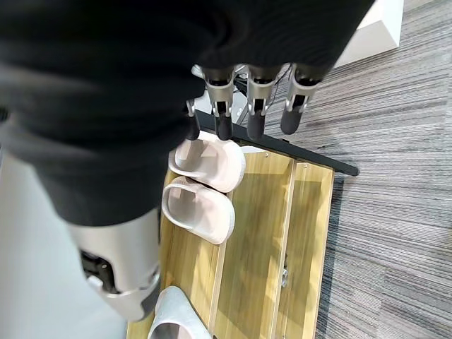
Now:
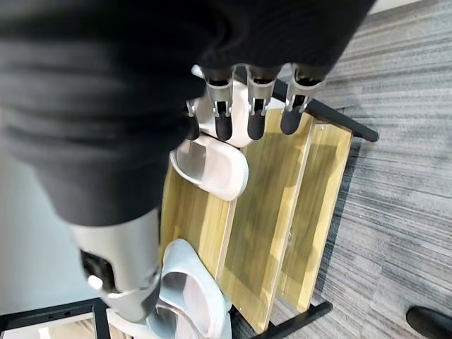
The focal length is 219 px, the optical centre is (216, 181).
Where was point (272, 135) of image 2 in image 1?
[259, 176]
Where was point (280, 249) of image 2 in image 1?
[275, 289]
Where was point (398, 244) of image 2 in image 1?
[393, 275]
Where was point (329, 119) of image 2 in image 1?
[308, 159]
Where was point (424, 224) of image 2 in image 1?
[414, 253]
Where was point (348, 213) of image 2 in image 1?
[341, 246]
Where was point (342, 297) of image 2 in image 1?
[346, 337]
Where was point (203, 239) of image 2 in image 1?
[194, 286]
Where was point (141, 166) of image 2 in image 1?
on the gripper
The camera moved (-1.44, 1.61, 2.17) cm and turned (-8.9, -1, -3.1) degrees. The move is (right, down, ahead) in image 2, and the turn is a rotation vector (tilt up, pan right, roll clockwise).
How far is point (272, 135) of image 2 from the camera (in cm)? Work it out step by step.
In image 1: (259, 176)
Lens distortion: small
With the camera's turn undone = (259, 176) rotated by (8.9, 1, 3.1) degrees = (265, 144)
Shift in y = 144 - 135 = 9 px, too small to triangulate
Estimated depth ≈ 52.8 cm
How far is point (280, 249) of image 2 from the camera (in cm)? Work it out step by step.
In image 1: (275, 289)
Lens distortion: small
With the camera's turn undone = (275, 289) rotated by (8.9, 1, 3.1) degrees = (271, 253)
Shift in x = 271 - 280 = -9 px, too small to triangulate
Estimated depth ≈ 49.8 cm
